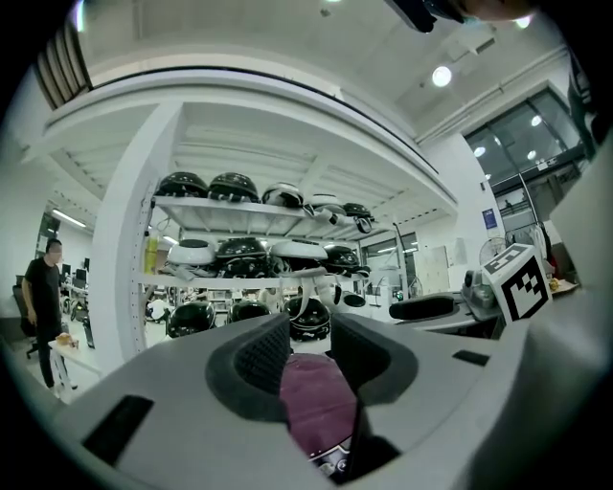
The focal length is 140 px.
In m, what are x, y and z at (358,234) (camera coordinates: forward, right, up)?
(1.559, 0.559, 0.086)

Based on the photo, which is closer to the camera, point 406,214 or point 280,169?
point 280,169

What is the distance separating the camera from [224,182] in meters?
0.681

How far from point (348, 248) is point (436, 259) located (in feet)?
11.660

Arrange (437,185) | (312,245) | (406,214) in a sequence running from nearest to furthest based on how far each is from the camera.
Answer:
(312,245)
(437,185)
(406,214)

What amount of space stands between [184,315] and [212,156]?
1.771 meters

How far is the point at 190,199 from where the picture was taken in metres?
0.629

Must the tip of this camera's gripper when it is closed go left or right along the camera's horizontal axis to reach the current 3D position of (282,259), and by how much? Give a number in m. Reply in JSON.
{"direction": "left", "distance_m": 0.162}

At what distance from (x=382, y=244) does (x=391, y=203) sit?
2974 mm

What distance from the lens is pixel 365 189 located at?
243.6 centimetres

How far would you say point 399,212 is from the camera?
3.464 meters

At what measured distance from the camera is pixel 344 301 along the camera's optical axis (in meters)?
1.054

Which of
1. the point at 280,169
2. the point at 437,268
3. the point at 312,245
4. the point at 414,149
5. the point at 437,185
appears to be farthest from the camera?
the point at 437,268

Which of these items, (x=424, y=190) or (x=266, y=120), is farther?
(x=424, y=190)

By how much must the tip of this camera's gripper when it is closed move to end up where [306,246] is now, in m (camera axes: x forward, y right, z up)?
(0.714, -0.015, 0.032)

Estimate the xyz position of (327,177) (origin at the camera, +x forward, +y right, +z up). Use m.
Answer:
(2.122, 0.290, 1.011)

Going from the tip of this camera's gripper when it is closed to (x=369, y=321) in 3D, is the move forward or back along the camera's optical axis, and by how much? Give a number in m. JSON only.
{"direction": "back", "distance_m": 0.021}

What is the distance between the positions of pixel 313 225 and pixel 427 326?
108.6 centimetres

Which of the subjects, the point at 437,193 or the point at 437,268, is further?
the point at 437,268

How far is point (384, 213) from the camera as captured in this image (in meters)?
3.189

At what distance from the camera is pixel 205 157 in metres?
1.439

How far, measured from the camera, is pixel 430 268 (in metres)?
3.079

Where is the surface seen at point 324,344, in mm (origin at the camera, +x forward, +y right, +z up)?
(789, 99, -630)

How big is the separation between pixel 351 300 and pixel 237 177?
3.786ft

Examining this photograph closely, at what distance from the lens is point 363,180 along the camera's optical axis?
2186 millimetres

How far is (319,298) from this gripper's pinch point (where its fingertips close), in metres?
0.774

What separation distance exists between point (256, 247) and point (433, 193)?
2.924 metres
